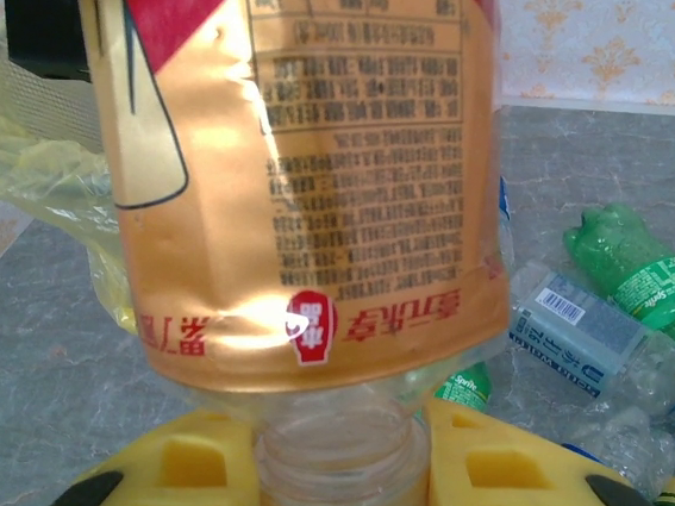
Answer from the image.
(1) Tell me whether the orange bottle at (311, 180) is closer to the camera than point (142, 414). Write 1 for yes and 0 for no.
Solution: 1
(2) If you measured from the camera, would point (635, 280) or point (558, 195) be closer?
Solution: That's point (635, 280).
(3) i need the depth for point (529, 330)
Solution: The depth is 34.1 cm.
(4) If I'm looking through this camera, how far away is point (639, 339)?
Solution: Roughly 31.2 cm.
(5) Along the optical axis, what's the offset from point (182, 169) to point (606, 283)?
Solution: Around 31.2 cm deeper.
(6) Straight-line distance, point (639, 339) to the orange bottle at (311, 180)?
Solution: I get 34.3 cm.
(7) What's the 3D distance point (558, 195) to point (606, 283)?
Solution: About 13.3 cm.
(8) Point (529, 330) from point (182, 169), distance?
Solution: My estimate is 33.8 cm.
